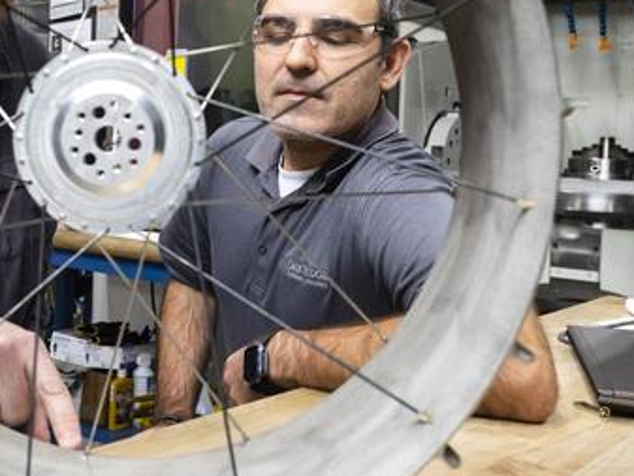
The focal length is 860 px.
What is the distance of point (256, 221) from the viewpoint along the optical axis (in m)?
1.27

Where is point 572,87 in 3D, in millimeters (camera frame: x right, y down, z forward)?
(781, -471, 2773)

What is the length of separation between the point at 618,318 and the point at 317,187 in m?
0.51

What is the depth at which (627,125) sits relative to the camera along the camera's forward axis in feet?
8.95

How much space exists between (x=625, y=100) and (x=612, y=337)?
174cm

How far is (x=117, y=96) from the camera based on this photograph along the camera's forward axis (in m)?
0.45

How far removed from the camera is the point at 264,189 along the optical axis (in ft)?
4.34

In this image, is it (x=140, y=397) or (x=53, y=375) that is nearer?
(x=53, y=375)

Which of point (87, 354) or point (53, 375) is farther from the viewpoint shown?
point (87, 354)

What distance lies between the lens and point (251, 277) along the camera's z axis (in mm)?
1255

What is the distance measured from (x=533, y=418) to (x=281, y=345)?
0.26 m

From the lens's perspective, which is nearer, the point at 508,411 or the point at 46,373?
the point at 46,373

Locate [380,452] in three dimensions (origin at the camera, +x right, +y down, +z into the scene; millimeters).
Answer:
(31, 108, 453)

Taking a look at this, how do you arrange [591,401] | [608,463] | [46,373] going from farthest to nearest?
[591,401], [608,463], [46,373]

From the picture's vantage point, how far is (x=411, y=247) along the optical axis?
1009 mm

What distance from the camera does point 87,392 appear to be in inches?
90.3

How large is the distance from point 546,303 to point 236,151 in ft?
2.34

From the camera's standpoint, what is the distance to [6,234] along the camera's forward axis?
1.11 metres

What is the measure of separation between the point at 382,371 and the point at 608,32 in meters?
2.39

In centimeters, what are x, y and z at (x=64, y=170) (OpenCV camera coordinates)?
(-14, -4, 45)

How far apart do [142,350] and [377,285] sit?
1.22 metres

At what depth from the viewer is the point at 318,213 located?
48.1 inches

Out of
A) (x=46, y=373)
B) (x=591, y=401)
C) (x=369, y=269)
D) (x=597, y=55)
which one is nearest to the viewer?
(x=46, y=373)
